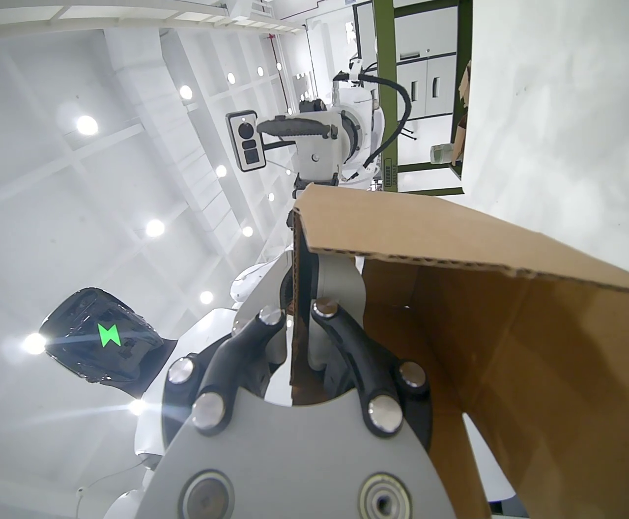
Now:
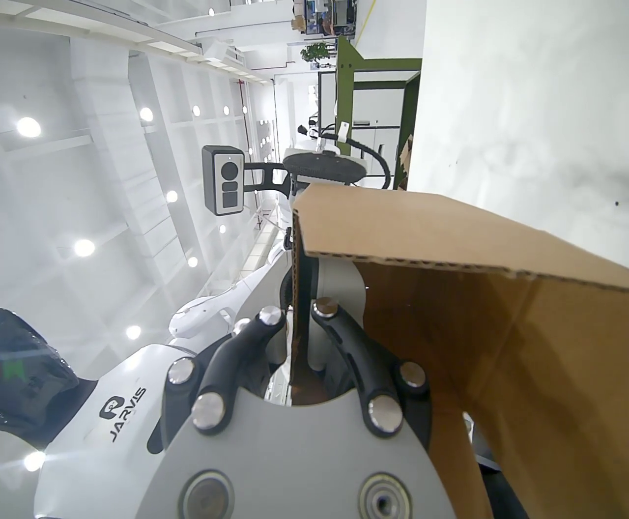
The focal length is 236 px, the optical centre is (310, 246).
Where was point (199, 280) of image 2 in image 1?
[256, 248]
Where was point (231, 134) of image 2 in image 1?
[268, 96]
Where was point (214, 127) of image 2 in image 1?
[251, 92]
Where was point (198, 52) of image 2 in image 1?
[224, 14]
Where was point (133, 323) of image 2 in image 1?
[205, 289]
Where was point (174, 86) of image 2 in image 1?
[206, 57]
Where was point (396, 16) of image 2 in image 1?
out of view
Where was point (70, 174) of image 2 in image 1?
[131, 162]
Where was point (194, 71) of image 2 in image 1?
[223, 36]
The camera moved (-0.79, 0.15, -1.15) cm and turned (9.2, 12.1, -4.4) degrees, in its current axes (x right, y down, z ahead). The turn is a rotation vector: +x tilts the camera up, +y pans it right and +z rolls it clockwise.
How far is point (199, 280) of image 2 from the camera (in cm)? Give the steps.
In image 1: (256, 248)
Lens distortion: small
With the camera's turn undone = (256, 248) rotated by (-9.2, -12.1, 4.4) degrees = (197, 281)
Parallax in x = 197 - 199 = -2 px, too small to triangulate
Depth ≈ 474.7 cm
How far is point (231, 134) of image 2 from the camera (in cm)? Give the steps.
In image 1: (268, 96)
Lens distortion: small
With the camera's turn undone = (268, 96) rotated by (-9.2, -12.1, 4.4) degrees = (230, 134)
Parallax in x = 230 - 231 = -1 px, too small to triangulate
Depth ≈ 565.4 cm
